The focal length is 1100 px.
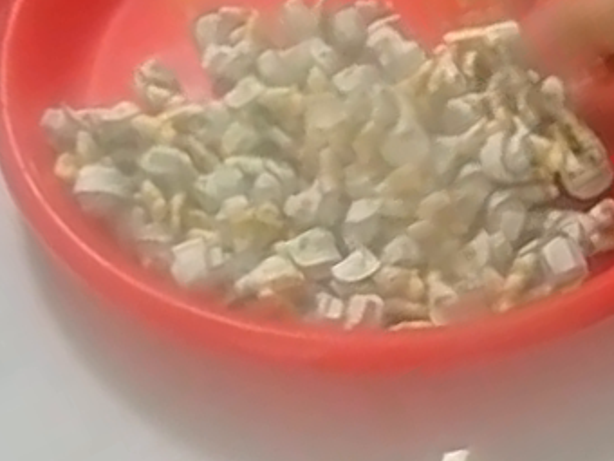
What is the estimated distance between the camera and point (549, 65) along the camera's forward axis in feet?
1.410

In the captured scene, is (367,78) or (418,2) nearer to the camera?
(367,78)

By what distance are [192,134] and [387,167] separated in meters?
0.076

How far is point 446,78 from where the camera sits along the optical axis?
0.405 m

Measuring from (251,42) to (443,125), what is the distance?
87 mm

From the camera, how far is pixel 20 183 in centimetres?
39.3

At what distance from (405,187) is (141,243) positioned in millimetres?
93

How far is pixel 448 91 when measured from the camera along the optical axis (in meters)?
0.404

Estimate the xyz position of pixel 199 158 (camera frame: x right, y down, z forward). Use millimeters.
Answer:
(-39, -27, 413)

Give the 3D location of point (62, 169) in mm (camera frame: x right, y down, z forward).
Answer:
(-86, -22, 405)

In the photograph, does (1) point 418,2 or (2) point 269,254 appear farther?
(1) point 418,2

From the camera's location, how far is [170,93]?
43.3 cm

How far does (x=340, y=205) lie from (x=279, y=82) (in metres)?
0.060

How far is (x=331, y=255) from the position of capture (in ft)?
1.255

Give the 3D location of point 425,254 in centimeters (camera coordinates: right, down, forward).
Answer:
(4.0, 0.8, 37.0)

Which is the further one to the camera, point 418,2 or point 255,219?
point 418,2

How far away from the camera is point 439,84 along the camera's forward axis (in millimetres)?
403

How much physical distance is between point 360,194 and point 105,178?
9.0 centimetres

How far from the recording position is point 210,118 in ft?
1.376

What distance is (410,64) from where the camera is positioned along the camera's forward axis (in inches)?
16.24

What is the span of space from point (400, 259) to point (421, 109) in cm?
6.1
